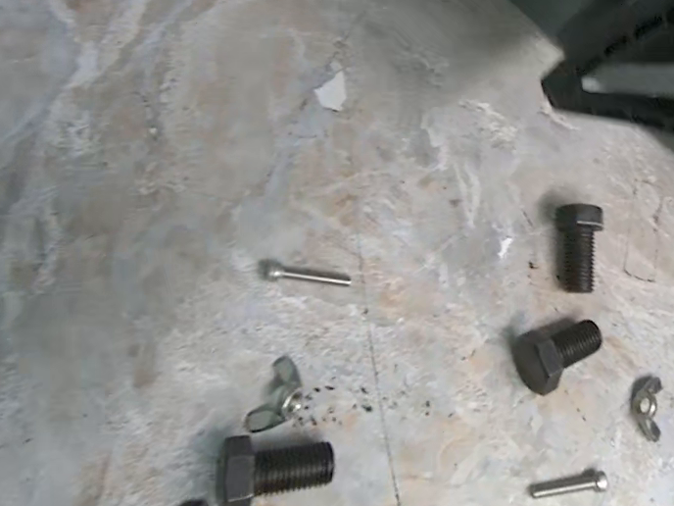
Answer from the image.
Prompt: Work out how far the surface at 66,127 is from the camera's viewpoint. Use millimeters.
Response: 323 millimeters

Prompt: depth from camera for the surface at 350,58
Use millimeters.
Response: 344 millimeters

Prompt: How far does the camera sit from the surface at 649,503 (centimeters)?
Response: 30.1 centimeters

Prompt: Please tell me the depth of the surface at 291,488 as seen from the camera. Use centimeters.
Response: 28.5 centimeters

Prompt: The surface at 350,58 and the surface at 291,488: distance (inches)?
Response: 7.3 inches

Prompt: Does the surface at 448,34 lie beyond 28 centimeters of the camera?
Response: yes

